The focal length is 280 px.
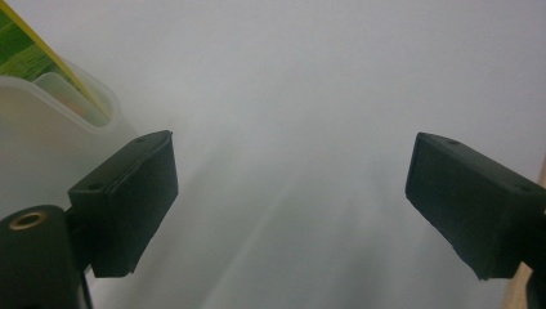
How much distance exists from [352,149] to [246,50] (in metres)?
0.106

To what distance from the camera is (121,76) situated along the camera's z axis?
20.2 centimetres

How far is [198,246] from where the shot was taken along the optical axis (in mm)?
130

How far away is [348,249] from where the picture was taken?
0.119 m

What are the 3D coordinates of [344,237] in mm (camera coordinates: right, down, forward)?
(31, 36, 122)

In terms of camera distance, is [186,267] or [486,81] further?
[486,81]

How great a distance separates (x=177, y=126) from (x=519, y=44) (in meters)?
0.207

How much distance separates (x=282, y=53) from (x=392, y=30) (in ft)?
0.242

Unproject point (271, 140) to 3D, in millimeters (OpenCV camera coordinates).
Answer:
(-1, -8, 153)

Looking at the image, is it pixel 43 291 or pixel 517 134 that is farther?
pixel 517 134

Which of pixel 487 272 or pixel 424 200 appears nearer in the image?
pixel 487 272

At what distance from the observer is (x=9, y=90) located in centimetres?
10.7

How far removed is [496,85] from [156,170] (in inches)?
6.87

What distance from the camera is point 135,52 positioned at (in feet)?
0.704

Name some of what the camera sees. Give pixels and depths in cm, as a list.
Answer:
- pouch (25, 58): 10.7 cm

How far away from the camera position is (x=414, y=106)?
0.495 ft

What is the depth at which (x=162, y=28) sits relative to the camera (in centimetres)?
22.5

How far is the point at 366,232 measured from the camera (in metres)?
0.122
